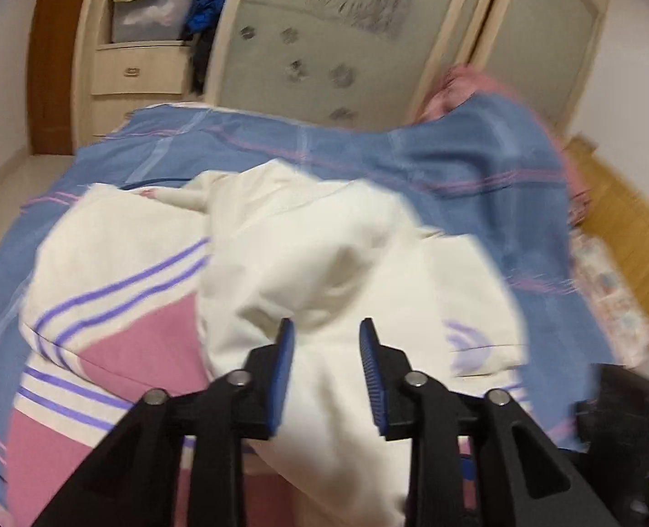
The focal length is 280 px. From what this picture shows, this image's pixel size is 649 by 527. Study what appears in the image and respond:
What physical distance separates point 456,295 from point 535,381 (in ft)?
0.657

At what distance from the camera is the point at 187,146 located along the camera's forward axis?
0.457 metres

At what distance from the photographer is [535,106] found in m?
0.977

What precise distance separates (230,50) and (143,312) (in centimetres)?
91.5

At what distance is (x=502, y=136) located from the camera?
567 mm

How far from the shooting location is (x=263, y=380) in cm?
8.1

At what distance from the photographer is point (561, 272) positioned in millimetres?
590

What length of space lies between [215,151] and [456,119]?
67.0cm

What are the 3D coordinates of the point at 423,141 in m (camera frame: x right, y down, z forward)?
(0.293, -0.360, 0.740)

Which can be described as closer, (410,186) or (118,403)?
(118,403)

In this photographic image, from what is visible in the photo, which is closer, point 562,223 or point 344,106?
point 562,223

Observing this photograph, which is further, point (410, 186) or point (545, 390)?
point (410, 186)

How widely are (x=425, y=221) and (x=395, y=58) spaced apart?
0.722m

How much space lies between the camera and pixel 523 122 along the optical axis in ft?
1.884

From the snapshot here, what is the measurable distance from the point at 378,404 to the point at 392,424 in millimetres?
11

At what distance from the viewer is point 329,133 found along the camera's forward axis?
77.6 cm

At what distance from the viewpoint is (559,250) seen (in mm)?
596

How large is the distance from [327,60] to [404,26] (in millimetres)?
328

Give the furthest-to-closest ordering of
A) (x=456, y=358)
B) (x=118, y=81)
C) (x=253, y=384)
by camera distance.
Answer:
(x=118, y=81) > (x=456, y=358) > (x=253, y=384)

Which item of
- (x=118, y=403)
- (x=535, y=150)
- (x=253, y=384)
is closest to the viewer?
(x=253, y=384)

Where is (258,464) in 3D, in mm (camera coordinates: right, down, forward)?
(-46, 142, 156)

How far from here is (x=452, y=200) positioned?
0.655m

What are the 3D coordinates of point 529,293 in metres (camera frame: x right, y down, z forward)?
(0.440, 0.069, 0.484)
